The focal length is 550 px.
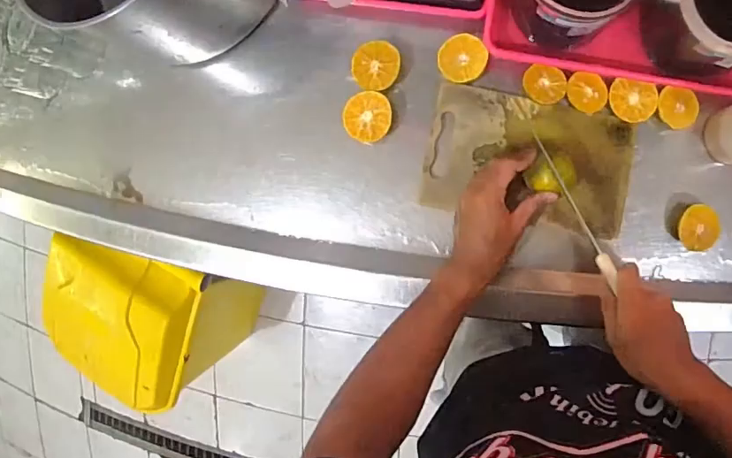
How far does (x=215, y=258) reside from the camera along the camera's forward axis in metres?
0.716

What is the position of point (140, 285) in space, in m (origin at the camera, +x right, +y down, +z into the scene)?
(-0.457, 0.122, 1.016)

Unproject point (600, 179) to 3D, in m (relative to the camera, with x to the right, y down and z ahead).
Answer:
(0.272, -0.055, 0.588)

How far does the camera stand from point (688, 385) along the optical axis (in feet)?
1.387

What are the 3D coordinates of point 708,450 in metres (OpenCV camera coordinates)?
(0.289, 0.218, 0.396)

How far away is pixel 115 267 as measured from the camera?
1026 mm

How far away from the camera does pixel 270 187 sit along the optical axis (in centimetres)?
68.3

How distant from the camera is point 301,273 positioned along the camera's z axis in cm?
70.1

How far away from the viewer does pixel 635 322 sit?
48.1 cm

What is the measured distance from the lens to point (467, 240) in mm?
560

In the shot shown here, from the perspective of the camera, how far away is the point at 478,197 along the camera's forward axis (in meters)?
0.548

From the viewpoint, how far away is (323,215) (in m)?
0.666
